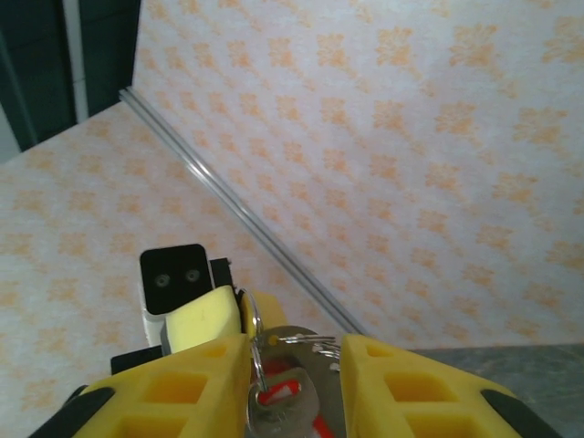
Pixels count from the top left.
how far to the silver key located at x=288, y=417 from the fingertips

0.077 m

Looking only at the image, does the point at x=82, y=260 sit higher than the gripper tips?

yes

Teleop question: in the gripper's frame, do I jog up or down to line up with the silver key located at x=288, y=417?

down

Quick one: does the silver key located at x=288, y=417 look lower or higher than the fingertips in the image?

lower

